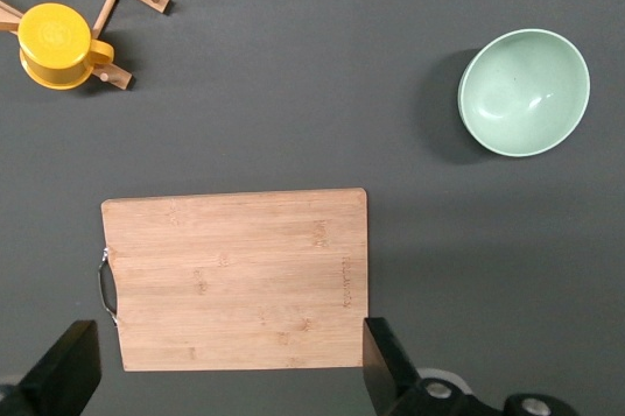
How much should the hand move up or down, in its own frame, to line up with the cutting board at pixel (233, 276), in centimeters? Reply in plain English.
Move 10.1 centimeters down.
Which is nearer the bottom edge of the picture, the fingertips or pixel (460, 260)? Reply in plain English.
The fingertips are closer to the bottom edge than pixel (460, 260).
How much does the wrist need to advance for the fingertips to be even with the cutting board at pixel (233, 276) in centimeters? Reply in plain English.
Something like 40.8 centimeters.
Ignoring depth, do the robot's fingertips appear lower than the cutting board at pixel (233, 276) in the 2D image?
Yes.
